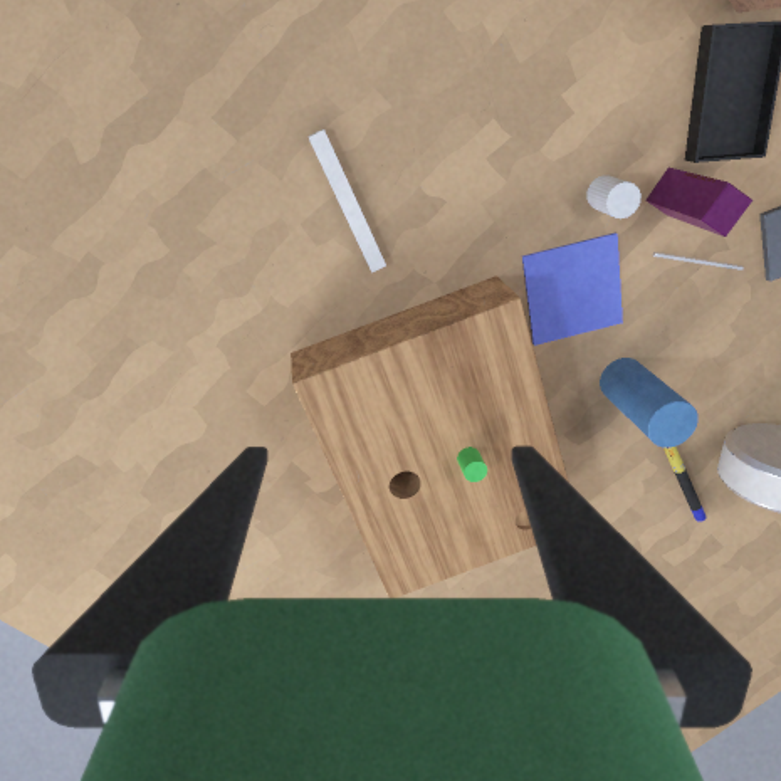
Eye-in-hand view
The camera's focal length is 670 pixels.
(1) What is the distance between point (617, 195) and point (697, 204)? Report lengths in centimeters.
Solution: 4.7
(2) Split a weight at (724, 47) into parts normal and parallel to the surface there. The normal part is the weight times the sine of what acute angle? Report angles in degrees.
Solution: 90
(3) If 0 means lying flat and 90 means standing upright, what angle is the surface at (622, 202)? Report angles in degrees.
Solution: 0
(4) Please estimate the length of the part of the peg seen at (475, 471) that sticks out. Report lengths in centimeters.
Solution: 1.9
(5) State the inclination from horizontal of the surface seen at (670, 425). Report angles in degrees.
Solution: 0
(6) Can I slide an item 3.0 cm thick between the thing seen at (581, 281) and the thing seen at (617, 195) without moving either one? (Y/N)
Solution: N.
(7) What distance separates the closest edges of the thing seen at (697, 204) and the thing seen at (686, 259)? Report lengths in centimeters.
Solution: 2.6
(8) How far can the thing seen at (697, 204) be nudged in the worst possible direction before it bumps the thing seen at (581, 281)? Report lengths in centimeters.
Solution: 2.8
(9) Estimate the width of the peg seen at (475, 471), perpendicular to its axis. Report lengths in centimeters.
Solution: 1.6
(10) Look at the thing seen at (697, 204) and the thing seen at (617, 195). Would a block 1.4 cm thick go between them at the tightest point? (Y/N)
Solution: Y.
